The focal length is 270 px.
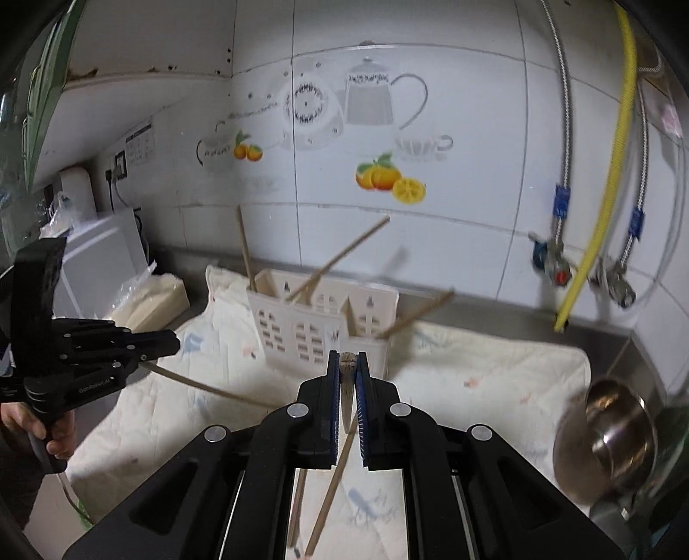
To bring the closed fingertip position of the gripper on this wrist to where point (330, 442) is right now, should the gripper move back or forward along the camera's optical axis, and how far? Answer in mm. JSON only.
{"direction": "back", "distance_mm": 67}

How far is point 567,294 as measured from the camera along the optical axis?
0.985ft

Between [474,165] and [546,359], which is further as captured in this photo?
[546,359]

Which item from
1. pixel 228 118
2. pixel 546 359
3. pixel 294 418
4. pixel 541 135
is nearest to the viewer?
pixel 294 418

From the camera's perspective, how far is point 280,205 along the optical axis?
1.373ft

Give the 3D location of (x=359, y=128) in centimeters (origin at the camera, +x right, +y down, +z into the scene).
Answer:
(2.1, -22.5, 31.2)

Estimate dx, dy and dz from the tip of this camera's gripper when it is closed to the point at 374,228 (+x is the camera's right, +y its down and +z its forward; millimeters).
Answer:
(44, -132, 253)

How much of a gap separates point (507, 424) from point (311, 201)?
0.45 m

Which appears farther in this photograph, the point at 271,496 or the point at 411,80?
the point at 411,80

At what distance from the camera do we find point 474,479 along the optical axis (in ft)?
0.15

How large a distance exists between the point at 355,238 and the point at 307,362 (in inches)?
7.76

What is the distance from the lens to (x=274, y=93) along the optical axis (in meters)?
0.32

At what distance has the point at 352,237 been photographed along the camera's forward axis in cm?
40.3

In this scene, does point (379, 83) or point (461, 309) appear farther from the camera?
point (461, 309)

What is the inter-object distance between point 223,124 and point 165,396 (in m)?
0.47

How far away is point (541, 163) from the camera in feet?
0.80

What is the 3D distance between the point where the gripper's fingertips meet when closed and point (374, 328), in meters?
0.24

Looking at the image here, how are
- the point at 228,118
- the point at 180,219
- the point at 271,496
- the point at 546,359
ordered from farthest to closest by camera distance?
the point at 180,219
the point at 228,118
the point at 546,359
the point at 271,496

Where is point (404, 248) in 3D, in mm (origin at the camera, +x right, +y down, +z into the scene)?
(89, -65, 382)

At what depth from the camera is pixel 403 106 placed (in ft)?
0.91

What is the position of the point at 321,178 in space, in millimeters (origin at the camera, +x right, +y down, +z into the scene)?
(-34, -172, 371)

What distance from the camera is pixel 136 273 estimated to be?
0.51 m

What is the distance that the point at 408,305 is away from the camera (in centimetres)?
39.4

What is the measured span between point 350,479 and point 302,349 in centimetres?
18.0

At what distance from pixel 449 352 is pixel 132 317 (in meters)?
0.61

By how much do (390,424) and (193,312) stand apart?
1.951ft

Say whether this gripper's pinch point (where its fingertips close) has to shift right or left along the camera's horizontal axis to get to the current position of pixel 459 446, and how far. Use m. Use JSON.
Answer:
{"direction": "right", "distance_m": 0.031}
